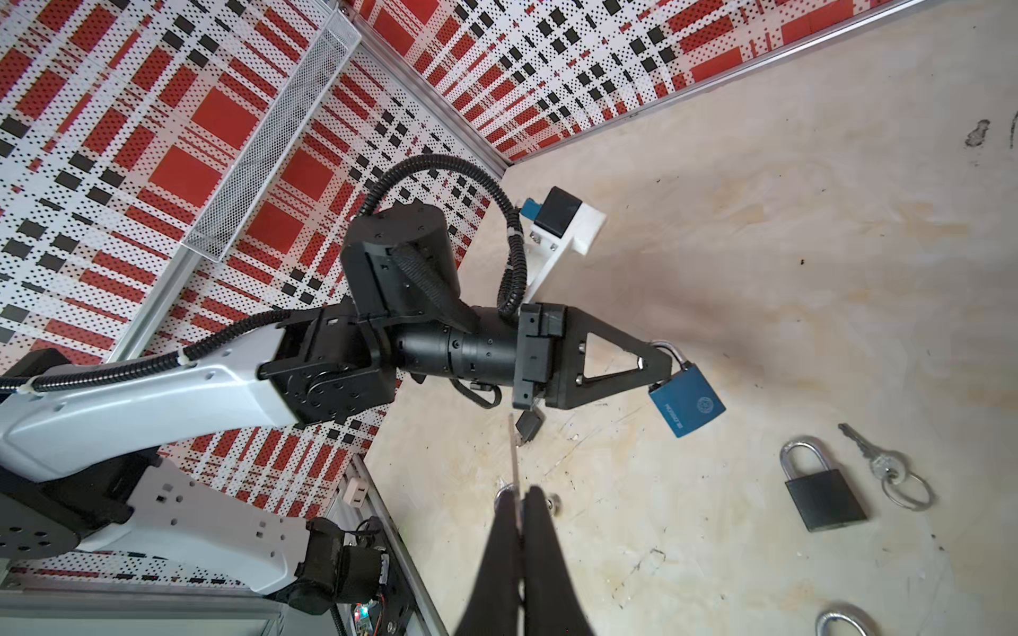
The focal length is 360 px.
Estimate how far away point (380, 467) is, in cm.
67.9
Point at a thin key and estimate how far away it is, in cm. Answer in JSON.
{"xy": [871, 451], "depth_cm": 22.4}
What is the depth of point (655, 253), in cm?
42.1
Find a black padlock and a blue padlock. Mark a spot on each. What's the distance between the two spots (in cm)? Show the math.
Black padlock: at (828, 506), depth ≈ 22.0 cm
Blue padlock: at (684, 396), depth ≈ 24.1 cm
Difference in the image plane ≈ 9.9 cm
Depth difference = 24.1 - 22.0 = 2.1 cm
Distance = √(difference in the image plane² + depth difference²) = √(9.9² + 2.1²) = 10.1 cm
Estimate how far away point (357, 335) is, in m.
0.265
